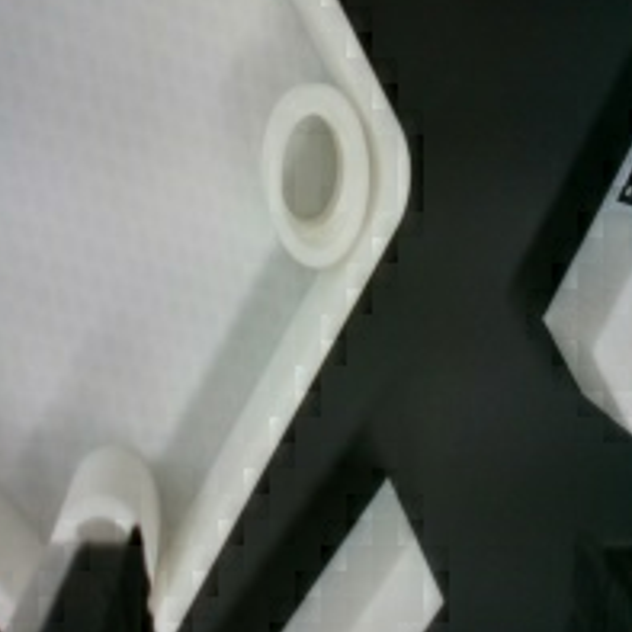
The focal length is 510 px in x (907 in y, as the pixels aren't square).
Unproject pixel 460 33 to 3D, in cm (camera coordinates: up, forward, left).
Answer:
(6.2, 19.6, -5.6)

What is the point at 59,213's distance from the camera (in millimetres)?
175

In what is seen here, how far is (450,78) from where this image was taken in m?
0.197

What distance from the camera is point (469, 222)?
0.680 feet

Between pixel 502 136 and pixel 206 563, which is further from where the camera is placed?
pixel 502 136

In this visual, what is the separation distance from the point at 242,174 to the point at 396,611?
0.351 feet

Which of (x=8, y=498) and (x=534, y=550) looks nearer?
(x=8, y=498)

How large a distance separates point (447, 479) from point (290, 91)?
0.119m

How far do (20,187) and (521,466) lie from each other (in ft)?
0.686

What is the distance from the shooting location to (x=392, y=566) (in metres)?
0.187

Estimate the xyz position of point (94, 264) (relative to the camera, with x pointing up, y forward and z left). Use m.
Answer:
(0.010, 0.179, 0.077)

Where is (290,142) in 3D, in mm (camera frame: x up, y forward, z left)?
(36, 187, 9)

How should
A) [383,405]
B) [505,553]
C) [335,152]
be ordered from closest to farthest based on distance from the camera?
[335,152], [383,405], [505,553]

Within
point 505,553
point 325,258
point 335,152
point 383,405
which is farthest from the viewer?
point 505,553

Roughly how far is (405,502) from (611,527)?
4.20 inches

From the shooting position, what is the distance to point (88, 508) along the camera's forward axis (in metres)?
0.183

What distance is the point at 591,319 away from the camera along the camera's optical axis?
0.647ft

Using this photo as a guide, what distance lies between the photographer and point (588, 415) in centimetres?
23.1

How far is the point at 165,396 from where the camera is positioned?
0.190m

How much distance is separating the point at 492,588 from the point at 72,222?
7.73 inches

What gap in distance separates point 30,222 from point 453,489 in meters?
0.176

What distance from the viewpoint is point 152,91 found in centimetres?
17.5
